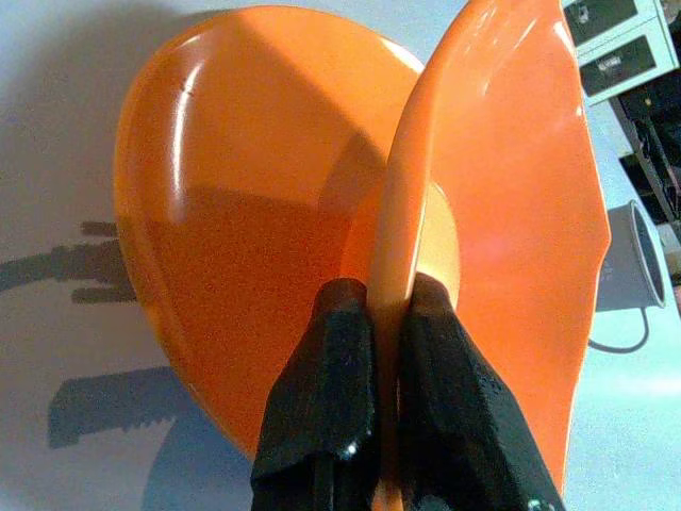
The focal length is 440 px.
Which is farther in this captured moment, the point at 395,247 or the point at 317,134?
the point at 317,134

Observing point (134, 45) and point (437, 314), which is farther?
point (134, 45)

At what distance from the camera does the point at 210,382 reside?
11.7 cm

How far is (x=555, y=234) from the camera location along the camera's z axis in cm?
20.3

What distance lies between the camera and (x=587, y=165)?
0.192 metres

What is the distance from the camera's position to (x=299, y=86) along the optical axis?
17.3 cm

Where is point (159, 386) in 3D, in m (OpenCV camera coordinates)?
(-0.048, 0.034, 0.112)

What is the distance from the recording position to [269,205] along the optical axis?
14.6 centimetres

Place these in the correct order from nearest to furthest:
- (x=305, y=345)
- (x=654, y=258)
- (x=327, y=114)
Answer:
(x=305, y=345) → (x=327, y=114) → (x=654, y=258)

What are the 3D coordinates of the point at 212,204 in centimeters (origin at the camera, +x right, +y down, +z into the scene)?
(-4.0, -1.5, 13.0)

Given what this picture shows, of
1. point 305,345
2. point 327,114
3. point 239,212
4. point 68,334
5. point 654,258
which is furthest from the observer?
point 654,258

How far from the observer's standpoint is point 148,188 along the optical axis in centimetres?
11.8

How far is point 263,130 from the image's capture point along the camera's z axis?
0.502 ft

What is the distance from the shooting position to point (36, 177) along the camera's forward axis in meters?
0.105

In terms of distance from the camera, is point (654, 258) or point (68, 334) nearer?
point (68, 334)

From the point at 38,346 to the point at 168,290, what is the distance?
3.1 centimetres

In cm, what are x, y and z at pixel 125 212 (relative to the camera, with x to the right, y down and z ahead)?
(-5.8, -1.2, 11.4)

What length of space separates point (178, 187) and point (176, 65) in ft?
0.136

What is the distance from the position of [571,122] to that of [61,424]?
204 millimetres

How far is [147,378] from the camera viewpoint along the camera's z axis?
11.1cm

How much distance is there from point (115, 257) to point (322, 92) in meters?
0.112

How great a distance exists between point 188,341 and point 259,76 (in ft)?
0.325

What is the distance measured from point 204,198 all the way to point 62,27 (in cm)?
5.9
